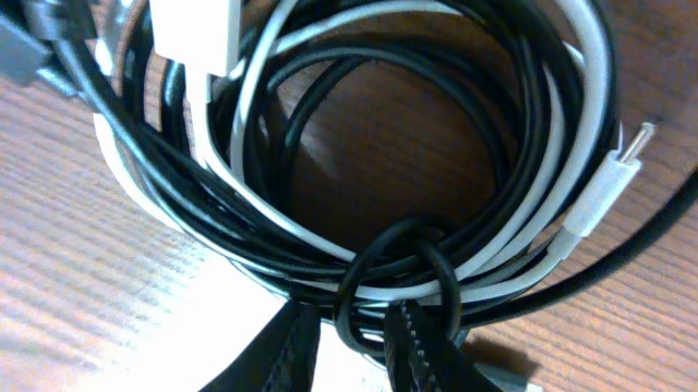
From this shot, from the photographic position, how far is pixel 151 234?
11.9 cm

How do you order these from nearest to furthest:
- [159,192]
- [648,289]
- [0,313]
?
1. [159,192]
2. [648,289]
3. [0,313]

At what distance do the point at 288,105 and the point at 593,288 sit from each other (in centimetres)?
11.2

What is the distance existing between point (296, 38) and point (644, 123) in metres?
0.10

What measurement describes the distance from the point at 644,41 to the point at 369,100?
73 mm

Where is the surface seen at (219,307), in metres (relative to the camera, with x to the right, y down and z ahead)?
(-0.047, 0.040, 0.126)

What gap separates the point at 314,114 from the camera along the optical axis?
0.337ft

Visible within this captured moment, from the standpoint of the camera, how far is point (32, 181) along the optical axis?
115mm

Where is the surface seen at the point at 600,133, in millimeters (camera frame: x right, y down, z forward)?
(54, -14, 76)

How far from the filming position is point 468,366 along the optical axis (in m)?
0.06

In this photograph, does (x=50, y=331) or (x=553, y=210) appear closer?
(x=553, y=210)

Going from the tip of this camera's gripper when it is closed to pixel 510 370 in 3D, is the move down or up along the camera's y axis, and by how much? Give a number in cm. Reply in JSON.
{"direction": "down", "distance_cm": 2.9}

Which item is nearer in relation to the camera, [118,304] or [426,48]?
[426,48]

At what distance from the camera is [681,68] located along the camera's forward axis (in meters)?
0.09

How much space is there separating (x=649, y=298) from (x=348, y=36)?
4.92 inches

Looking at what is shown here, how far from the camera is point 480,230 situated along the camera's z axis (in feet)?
0.30

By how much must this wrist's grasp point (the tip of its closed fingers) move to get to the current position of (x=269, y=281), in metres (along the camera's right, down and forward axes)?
(-0.022, -0.010, 0.005)

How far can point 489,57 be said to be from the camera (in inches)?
3.74

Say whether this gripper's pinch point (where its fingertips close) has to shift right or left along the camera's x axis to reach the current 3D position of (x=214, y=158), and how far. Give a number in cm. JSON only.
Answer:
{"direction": "left", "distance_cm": 3.1}

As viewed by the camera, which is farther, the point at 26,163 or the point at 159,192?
the point at 26,163

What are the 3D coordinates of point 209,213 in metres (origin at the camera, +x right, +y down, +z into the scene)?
(-0.035, 0.004, 0.086)

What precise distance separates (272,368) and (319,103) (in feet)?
0.23

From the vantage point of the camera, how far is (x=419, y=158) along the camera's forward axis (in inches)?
4.12

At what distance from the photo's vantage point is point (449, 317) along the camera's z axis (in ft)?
0.30

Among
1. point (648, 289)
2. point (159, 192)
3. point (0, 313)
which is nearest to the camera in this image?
point (159, 192)

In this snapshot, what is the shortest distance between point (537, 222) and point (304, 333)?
6.2 cm

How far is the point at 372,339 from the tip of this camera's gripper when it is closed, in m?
0.02
